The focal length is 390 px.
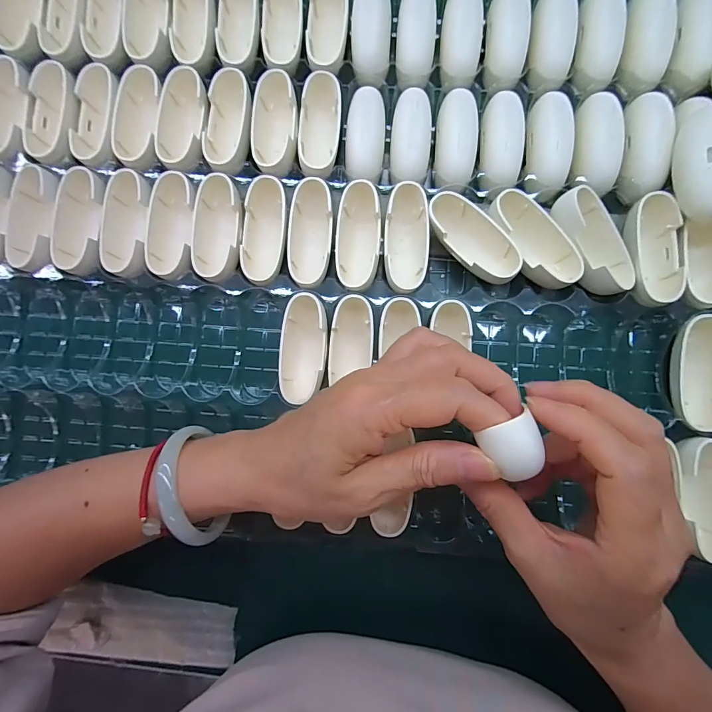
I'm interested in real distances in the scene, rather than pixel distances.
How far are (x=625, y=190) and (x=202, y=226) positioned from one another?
282 millimetres

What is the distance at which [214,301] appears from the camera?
27.1 cm

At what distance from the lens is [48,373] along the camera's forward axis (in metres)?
0.270

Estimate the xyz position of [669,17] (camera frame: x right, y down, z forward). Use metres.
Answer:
(0.202, -0.218, 0.249)

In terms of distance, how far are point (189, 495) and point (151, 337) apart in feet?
0.449

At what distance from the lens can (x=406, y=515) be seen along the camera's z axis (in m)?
0.234

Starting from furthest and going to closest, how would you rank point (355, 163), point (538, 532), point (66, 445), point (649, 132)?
1. point (355, 163)
2. point (66, 445)
3. point (649, 132)
4. point (538, 532)

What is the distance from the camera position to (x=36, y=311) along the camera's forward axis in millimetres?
277

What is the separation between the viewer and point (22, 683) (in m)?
0.191

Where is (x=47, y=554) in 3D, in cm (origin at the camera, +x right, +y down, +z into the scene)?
(-15.4, 9.9, 19.4)

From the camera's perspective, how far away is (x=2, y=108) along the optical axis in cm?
27.4

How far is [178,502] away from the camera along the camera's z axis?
0.183 meters

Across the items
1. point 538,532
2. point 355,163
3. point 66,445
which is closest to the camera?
point 538,532

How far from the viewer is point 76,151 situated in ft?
0.851

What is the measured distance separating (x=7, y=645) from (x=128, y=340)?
0.177 m

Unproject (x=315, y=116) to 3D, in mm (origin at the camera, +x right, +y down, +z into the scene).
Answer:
(-29, -171, 276)

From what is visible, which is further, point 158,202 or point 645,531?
point 158,202

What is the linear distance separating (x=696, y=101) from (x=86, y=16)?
16.47 inches

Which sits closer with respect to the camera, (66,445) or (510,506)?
(510,506)

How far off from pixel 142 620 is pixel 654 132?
467 millimetres

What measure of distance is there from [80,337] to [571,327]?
0.343 m

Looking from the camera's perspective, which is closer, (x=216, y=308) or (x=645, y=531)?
(x=645, y=531)

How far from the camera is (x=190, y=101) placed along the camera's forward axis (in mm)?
276
